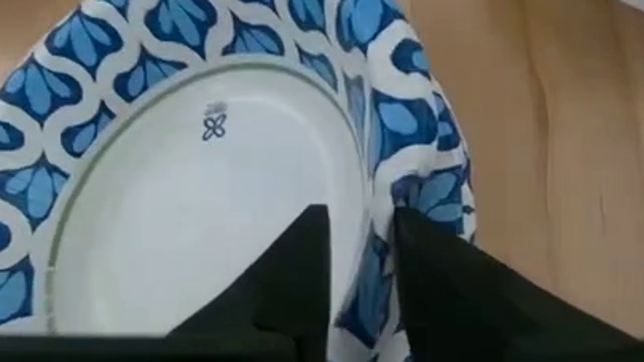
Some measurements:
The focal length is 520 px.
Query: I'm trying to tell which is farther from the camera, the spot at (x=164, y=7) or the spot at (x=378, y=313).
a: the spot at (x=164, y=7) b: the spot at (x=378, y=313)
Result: a: the spot at (x=164, y=7)
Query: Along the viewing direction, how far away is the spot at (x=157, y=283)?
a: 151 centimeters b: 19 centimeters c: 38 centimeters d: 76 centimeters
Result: b: 19 centimeters
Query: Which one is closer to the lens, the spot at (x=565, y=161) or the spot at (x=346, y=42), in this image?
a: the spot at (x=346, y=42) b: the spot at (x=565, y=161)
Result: a: the spot at (x=346, y=42)
